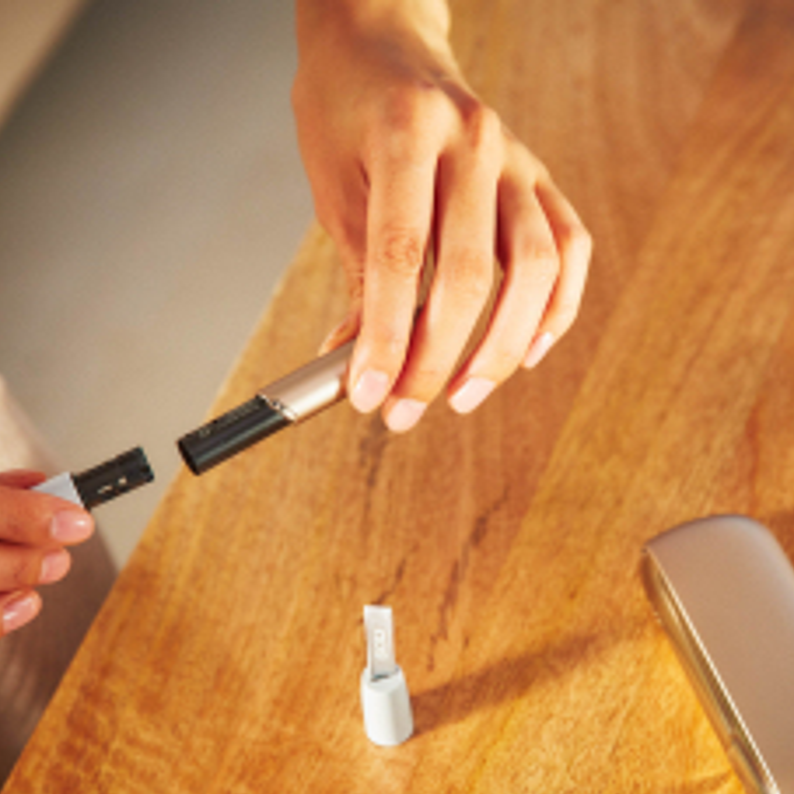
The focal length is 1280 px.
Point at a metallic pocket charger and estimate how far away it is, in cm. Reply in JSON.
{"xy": [767, 676], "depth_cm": 37.4}
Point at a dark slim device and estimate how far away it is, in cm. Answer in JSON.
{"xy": [271, 410], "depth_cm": 40.8}
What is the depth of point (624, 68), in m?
0.537
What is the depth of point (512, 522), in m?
0.438
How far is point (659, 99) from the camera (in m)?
0.526
